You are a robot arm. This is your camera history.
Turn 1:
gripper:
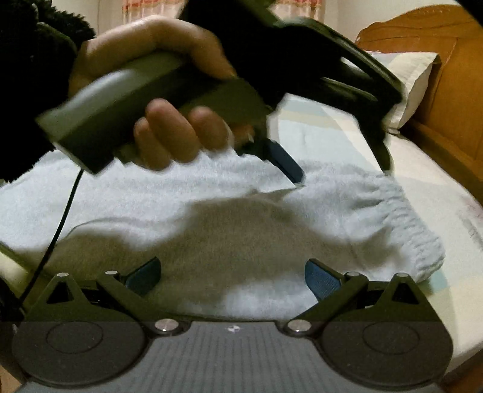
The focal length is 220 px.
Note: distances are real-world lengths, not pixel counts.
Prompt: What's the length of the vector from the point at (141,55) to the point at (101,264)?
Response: 0.145m

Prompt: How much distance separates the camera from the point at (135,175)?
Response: 0.254m

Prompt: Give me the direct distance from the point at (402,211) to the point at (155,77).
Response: 0.230m

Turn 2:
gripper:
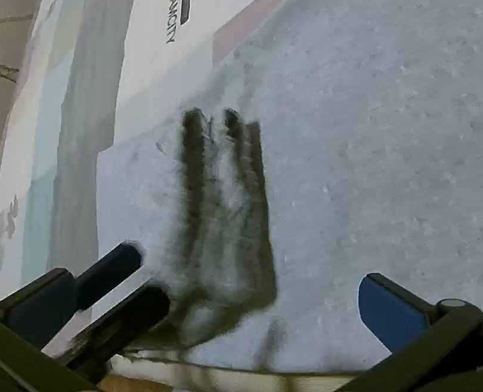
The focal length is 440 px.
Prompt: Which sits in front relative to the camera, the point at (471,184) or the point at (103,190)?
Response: the point at (471,184)

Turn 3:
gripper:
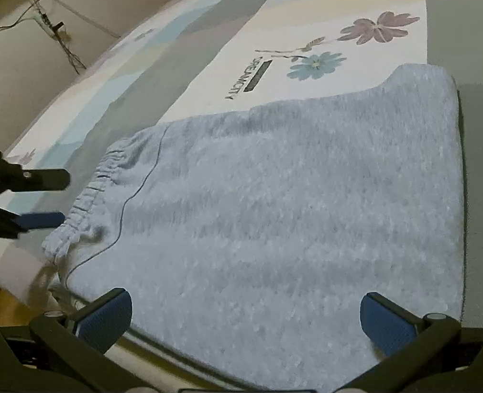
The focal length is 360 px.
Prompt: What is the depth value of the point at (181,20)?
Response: 0.966m

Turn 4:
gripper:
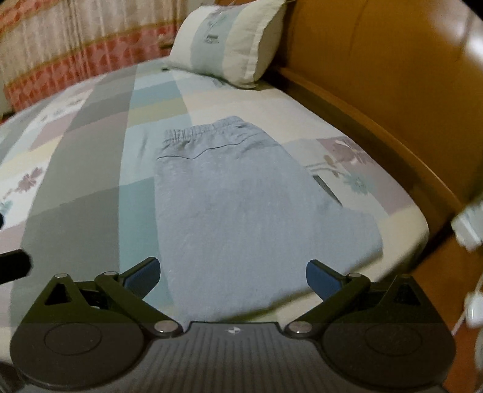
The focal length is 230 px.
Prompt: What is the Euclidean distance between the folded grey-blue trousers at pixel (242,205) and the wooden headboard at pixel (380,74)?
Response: 0.379m

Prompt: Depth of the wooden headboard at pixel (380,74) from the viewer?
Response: 0.346m

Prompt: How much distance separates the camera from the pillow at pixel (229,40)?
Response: 0.602m

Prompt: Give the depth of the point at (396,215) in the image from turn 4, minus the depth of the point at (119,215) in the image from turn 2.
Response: -0.100m

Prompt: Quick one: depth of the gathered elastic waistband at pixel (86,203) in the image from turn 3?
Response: 0.332m

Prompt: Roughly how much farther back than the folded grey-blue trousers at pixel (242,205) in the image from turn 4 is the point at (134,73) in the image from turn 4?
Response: 0.702m

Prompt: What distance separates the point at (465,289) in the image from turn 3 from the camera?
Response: 0.154m

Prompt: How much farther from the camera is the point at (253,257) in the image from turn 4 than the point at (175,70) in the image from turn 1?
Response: 0.153m

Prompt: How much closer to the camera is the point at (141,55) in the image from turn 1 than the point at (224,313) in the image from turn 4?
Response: 0.109m

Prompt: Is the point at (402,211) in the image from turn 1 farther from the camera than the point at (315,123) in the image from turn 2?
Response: nope

